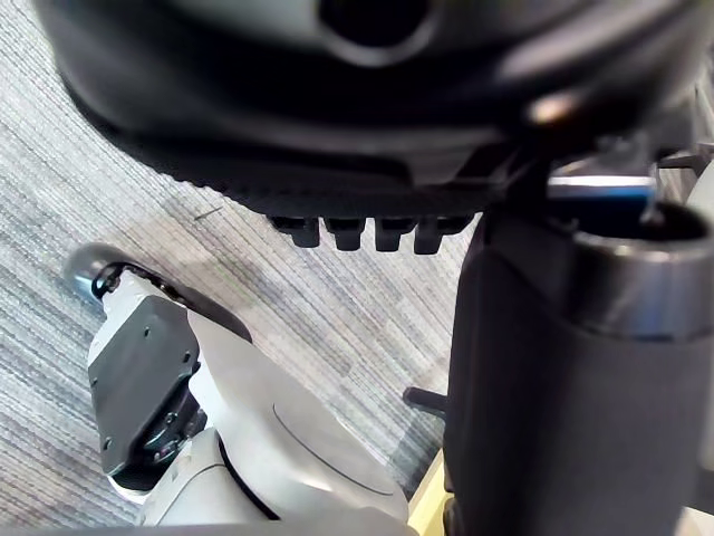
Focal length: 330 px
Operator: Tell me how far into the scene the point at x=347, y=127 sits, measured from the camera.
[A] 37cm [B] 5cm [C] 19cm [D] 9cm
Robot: B
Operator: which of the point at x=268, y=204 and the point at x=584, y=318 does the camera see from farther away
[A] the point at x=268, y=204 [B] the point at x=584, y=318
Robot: A
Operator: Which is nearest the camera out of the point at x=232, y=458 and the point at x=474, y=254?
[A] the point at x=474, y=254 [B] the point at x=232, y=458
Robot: A
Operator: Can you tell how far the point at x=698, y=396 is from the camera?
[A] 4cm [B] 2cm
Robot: A
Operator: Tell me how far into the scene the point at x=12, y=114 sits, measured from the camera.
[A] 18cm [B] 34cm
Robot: B
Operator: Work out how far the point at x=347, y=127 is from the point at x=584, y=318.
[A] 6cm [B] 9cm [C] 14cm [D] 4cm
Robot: D
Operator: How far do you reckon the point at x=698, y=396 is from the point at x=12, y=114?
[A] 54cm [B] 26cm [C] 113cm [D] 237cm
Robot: A
